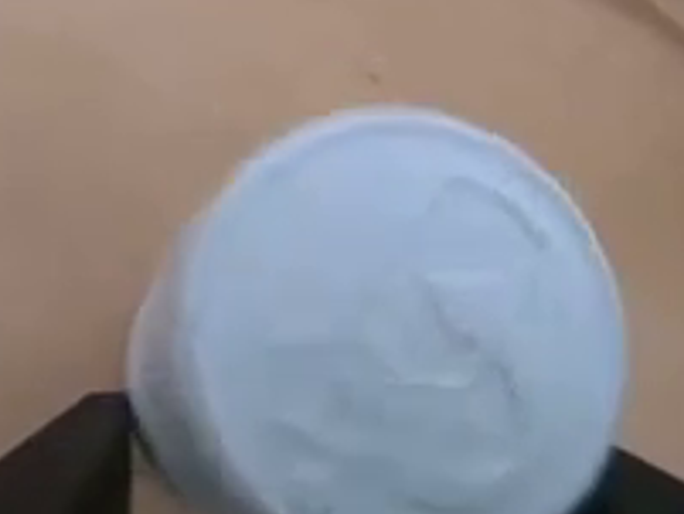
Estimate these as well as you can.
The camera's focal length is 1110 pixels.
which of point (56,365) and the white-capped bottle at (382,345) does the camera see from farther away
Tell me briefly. Probably point (56,365).
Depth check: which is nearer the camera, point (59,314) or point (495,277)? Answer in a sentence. Point (495,277) is in front.
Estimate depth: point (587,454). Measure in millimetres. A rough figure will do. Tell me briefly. 82 mm.
